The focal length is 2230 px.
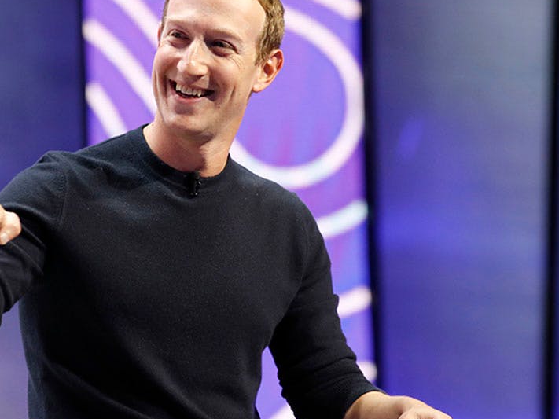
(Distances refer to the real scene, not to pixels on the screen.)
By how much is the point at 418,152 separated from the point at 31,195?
4.03 m

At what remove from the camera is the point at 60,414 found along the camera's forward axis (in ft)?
14.0

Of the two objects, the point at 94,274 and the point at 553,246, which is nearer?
the point at 94,274

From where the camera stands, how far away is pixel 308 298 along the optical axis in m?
4.88

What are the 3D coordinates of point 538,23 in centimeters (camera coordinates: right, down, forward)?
(93, -67, 805)

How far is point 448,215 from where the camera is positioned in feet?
26.7

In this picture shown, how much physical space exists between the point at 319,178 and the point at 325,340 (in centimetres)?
337

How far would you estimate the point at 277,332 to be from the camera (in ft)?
16.3

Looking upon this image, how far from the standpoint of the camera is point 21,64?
7.53m

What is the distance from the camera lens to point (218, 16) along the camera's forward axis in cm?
464

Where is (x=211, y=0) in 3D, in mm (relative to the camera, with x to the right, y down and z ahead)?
(-143, -436, 4639)

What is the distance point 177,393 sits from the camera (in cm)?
425

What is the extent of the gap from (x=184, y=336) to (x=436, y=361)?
3.88 metres

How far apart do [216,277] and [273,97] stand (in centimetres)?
373

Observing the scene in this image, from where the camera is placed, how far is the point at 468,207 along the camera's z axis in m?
8.11

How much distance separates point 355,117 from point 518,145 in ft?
2.04

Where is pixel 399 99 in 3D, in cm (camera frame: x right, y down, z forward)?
(44, -40, 820)

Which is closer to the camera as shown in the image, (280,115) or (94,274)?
(94,274)

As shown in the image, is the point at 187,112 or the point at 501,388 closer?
the point at 187,112

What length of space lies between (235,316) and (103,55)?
3561 mm

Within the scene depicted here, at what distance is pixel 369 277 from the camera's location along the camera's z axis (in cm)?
831
